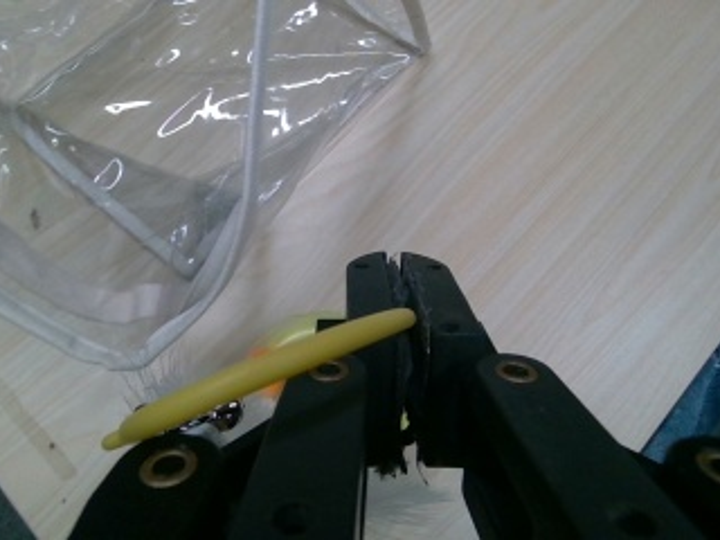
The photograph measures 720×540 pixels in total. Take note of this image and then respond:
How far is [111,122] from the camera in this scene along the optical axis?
355 mm

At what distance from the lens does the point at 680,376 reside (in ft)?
0.990

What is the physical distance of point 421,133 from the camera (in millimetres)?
354

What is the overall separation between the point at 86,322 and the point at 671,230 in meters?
0.360

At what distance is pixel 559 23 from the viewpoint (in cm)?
38.6

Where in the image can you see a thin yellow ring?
[262,376]

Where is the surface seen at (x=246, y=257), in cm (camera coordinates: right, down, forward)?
(-7.6, -0.8, 32.3)

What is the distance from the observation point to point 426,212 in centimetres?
33.5

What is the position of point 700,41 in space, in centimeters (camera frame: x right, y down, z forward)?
(26.5, -17.8, 38.2)

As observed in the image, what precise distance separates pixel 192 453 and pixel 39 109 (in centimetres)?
39.7

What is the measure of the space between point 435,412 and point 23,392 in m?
0.311

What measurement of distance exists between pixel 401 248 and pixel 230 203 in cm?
12.0

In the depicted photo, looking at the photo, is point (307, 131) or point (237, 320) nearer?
point (237, 320)

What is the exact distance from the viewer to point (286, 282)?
0.319 meters

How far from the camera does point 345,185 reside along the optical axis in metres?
0.341

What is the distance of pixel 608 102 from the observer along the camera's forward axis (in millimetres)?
363

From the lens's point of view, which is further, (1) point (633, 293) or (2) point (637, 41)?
(2) point (637, 41)

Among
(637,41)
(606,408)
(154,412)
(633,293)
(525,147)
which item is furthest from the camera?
(637,41)
